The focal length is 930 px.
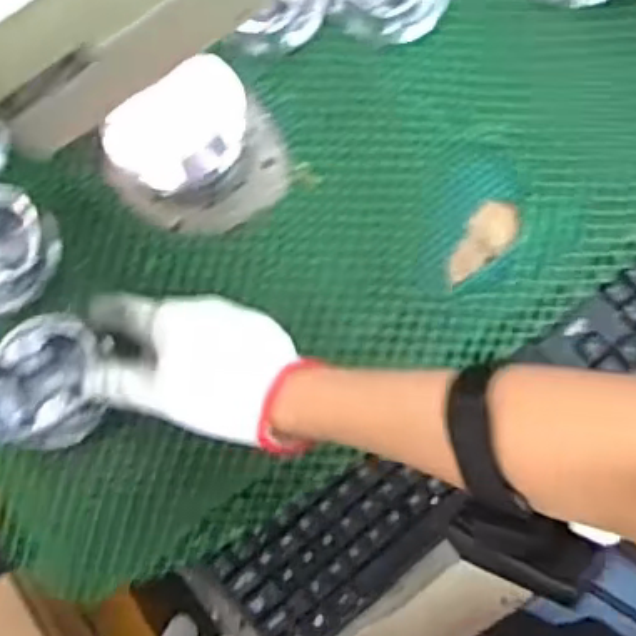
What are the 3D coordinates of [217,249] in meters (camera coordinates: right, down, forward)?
(-0.067, -0.046, 0.618)

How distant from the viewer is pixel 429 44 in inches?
24.40

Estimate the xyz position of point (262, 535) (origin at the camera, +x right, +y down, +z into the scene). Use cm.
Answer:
(-4.0, 15.6, 67.9)

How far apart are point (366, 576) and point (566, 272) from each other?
0.863 feet

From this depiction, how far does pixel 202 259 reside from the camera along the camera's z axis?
617 millimetres

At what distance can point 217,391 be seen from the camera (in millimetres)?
526

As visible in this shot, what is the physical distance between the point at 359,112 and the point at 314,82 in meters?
0.038

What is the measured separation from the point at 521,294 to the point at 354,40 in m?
0.204

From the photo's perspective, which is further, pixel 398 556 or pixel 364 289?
pixel 398 556

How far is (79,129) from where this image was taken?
61.9cm

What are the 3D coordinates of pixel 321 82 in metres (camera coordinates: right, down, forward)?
(0.002, -0.161, 0.624)

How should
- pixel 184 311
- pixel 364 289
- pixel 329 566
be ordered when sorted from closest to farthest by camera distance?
pixel 184 311 → pixel 364 289 → pixel 329 566

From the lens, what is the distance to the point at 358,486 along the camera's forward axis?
26.83 inches

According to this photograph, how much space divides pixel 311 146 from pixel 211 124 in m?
0.097

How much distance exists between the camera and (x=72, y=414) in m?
0.577

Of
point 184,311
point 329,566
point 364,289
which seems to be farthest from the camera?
point 329,566

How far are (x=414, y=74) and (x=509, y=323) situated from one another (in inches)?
6.98

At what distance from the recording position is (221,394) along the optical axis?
527 millimetres

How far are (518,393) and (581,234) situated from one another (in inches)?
9.79

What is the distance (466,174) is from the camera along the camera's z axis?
610mm

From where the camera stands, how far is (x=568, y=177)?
0.613m

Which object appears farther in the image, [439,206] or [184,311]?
[439,206]

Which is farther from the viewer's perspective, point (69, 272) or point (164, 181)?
point (69, 272)
